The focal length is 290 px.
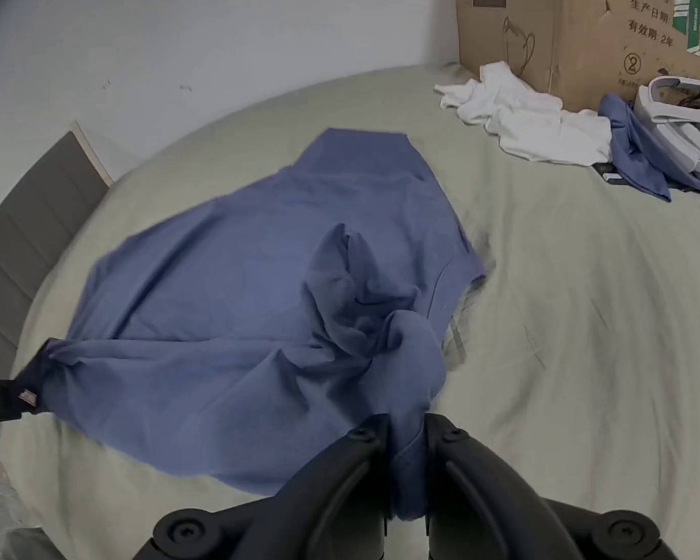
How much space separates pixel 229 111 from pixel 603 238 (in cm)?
112.5

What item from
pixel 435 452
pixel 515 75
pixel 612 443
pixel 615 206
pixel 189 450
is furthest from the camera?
pixel 515 75

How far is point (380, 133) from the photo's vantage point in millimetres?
399

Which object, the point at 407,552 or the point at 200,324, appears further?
the point at 200,324

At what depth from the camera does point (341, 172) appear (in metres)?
0.34

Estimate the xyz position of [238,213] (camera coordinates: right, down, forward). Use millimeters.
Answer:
(-146, -85, 355)

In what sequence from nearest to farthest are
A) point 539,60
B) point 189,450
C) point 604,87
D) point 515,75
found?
point 189,450 < point 604,87 < point 539,60 < point 515,75

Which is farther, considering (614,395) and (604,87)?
(604,87)

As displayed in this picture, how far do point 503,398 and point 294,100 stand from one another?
2.749 ft

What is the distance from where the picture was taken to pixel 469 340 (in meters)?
0.18

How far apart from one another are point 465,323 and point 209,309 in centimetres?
23.4

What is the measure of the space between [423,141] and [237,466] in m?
0.41

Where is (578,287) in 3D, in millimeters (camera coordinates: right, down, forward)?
(176, 3, 177)

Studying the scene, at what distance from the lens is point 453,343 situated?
183mm

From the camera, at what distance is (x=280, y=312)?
23.6cm

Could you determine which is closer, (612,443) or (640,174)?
(612,443)

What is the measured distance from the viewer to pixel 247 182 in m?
0.41

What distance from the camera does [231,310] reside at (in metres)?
0.26

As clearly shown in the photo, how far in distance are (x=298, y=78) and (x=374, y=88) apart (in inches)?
14.78

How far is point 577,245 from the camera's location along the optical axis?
0.654ft

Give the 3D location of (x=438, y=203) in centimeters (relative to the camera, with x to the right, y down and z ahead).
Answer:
(8.4, -7.5, 26.4)

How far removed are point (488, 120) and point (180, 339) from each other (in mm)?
481

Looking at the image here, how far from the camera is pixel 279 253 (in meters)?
0.28
